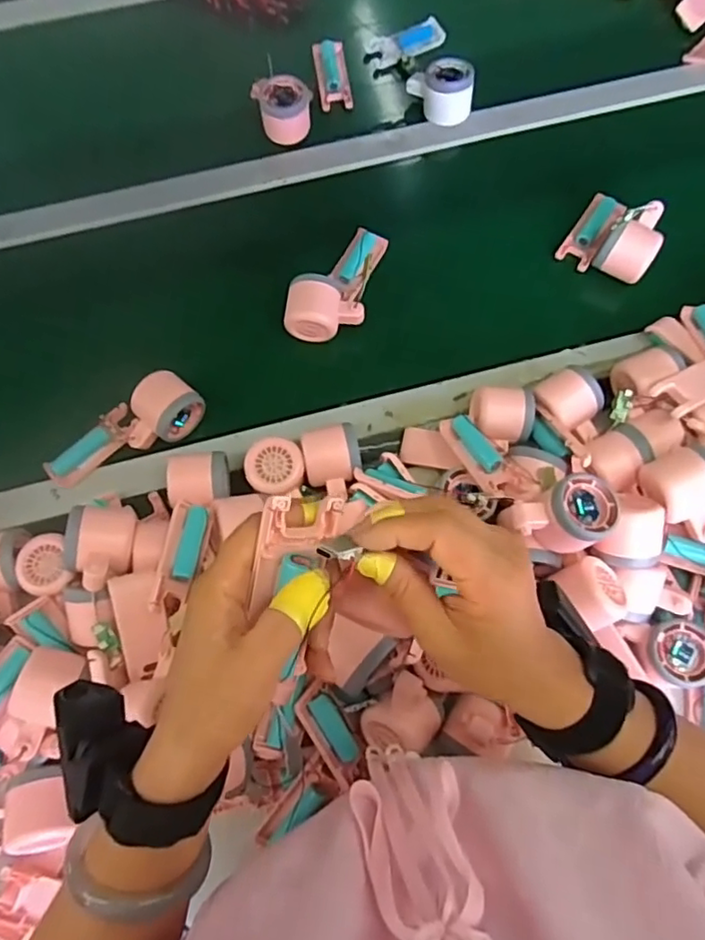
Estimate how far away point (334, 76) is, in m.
0.765
